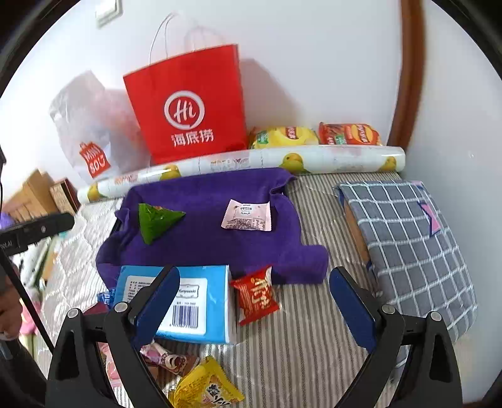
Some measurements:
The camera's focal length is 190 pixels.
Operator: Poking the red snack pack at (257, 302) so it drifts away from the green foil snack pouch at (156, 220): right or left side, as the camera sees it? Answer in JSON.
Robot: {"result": "left"}
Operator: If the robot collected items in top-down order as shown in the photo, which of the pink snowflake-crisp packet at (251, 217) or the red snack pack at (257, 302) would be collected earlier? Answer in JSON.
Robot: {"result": "the pink snowflake-crisp packet"}
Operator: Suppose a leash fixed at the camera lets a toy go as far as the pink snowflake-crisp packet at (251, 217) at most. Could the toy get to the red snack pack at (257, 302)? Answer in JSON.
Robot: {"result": "yes"}
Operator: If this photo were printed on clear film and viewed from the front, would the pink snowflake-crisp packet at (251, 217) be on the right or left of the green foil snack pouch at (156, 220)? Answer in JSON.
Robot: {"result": "right"}
